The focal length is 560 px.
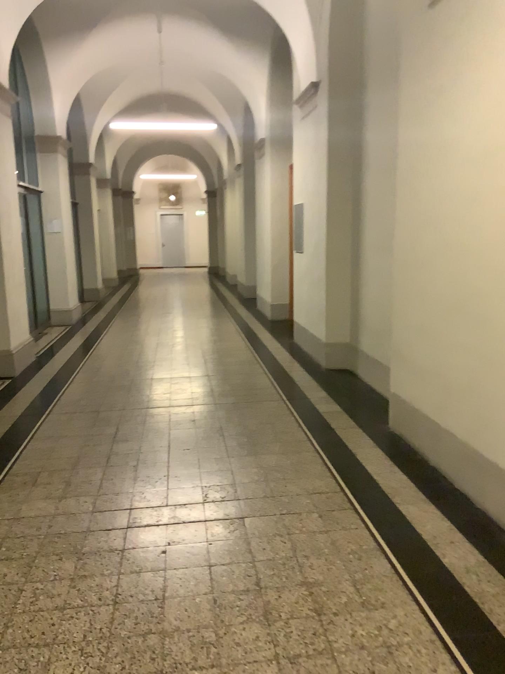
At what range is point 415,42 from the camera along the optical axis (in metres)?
3.52

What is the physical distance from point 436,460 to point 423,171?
1.81m

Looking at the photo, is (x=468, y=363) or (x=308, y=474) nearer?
(x=468, y=363)

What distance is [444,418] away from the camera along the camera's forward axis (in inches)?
133

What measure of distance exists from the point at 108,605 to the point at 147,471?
1282 mm

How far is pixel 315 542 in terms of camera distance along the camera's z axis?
2.69m

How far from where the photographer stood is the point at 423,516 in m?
2.90

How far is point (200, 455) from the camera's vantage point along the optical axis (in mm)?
3754

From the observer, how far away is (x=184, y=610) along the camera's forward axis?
7.27ft

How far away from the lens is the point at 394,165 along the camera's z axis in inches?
178

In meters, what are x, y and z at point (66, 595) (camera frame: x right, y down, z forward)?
(-0.77, 1.10, 2.32)

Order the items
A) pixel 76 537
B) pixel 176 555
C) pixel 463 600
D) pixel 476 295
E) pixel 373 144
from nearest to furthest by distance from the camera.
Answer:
pixel 463 600 < pixel 176 555 < pixel 76 537 < pixel 476 295 < pixel 373 144

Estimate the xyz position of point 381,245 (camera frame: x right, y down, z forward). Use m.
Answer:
(1.16, -0.75, 4.99)

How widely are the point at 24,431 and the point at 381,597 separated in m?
3.03

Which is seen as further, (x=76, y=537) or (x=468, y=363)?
(x=468, y=363)

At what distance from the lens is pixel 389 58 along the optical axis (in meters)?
4.09

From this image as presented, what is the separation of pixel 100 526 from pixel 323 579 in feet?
3.86

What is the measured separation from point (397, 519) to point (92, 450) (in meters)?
2.09

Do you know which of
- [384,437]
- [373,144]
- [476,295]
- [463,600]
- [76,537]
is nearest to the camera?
[463,600]

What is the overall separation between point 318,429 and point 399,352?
2.74ft

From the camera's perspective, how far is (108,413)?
461 centimetres

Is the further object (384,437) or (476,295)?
(384,437)

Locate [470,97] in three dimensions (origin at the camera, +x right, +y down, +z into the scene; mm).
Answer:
(1134, -1199, 2891)
